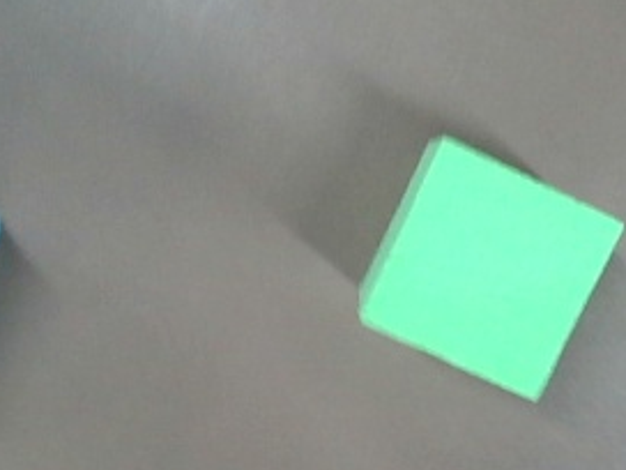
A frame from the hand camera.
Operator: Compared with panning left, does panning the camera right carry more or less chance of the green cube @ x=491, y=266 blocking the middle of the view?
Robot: more
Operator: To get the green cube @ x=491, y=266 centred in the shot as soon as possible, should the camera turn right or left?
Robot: right
